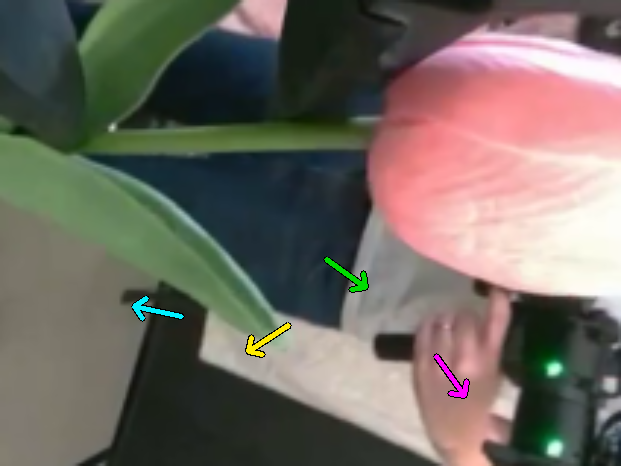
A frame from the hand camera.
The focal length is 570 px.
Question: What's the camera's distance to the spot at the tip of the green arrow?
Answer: 71.1 cm

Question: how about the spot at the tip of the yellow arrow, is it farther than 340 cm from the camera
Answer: nope

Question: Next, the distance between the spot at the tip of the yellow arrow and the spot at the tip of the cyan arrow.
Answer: 48.6 cm

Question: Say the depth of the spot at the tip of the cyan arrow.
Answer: 215.1 cm

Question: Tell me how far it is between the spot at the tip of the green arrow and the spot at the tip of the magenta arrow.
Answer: 22.7 cm

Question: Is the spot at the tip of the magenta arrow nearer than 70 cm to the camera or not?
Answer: yep

